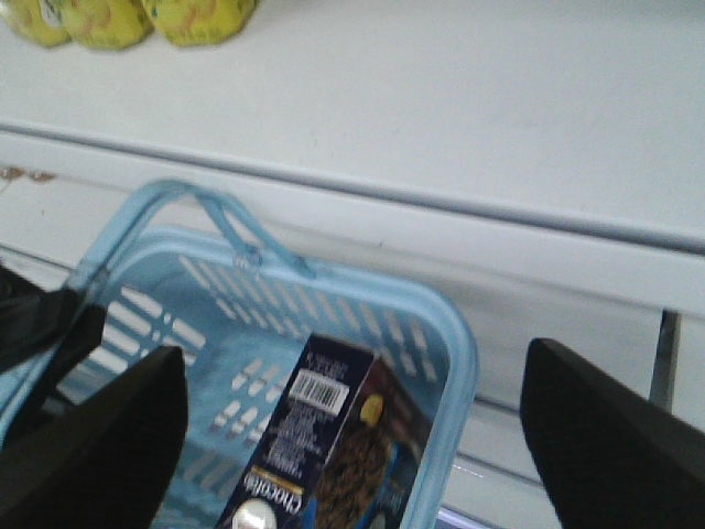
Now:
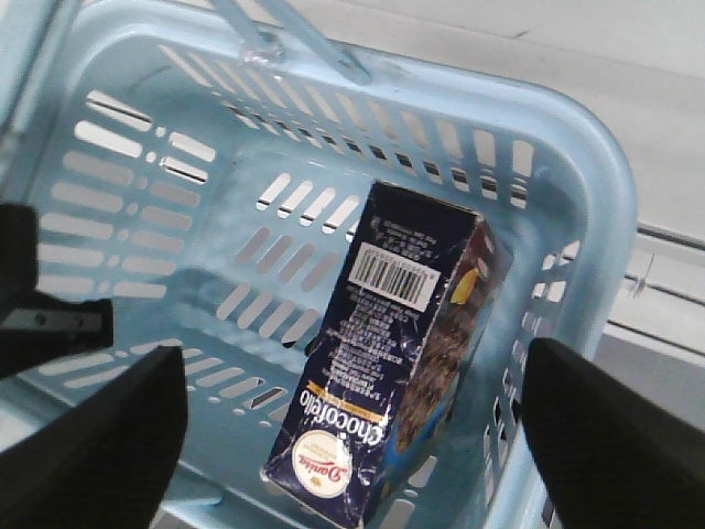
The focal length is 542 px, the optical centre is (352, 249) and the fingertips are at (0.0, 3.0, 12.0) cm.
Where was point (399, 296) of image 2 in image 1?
[321, 403]
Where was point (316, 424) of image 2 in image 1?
[253, 497]
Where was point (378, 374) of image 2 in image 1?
[302, 457]
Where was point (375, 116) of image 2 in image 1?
[320, 305]
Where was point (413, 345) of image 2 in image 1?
[329, 440]
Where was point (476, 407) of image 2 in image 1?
out of view
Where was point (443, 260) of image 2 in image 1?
[352, 379]
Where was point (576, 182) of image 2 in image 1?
[444, 347]
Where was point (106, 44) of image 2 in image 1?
[147, 254]
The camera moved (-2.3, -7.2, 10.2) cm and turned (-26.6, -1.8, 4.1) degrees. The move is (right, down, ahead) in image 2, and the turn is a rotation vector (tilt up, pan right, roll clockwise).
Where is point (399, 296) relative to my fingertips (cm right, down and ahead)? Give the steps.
Same point in image 1: (321, 403)
Lens distortion: small
Without the rotation = (321, 403) rotated by (26.6, 1.8, -4.1) degrees = (341, 148)
Disparity in y = 148 - 296 = -148 px
Pixels from centre = 148 - 249 = -101 px
Depth = (focal length * move down - pixels from centre * move ahead) / disparity = (542 * (-7.2) - (-101) * 10.2) / (-148) = (-3902.4 - (-1030.2)) / (-148) = -2872.2 / (-148) = 19.4 cm
Right of the camera = (x - centre x) * depth / focal length = (399 - 352) * 19.4 / 542 = 1.7 cm
Down from the camera = (y - centre y) * depth / focal length = (296 - 249) * 19.4 / 542 = 1.7 cm
From the fingertips = (right, down, depth) - fingertips = (1.7, 1.7, 19.4) - (0.0, 3.0, 12.0) = (1.7, -1.3, 7.4) cm
Between the fingers? no
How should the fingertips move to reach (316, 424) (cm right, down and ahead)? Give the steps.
Same point in image 1: (253, 497)
Lens distortion: small
Without the rotation = (253, 497) rotated by (26.6, 1.8, -4.1) degrees = (287, 235)
Disparity in y = 235 - 424 = -189 px
Pixels from centre = 235 - 249 = -14 px
Depth = (focal length * move down - pixels from centre * move ahead) / disparity = (542 * (-7.2) - (-14) * 10.2) / (-189) = (-3902.4 - (-142.8)) / (-189) = -3759.6 / (-189) = 19.9 cm
Right of the camera = (x - centre x) * depth / focal length = (316 - 352) * 19.9 / 542 = -1.3 cm
Down from the camera = (y - centre y) * depth / focal length = (424 - 249) * 19.9 / 542 = 6.4 cm
From the fingertips = (right, down, depth) - fingertips = (-1.3, 6.4, 19.9) - (0.0, 3.0, 12.0) = (-1.3, 3.4, 7.9) cm
Between the fingers? no
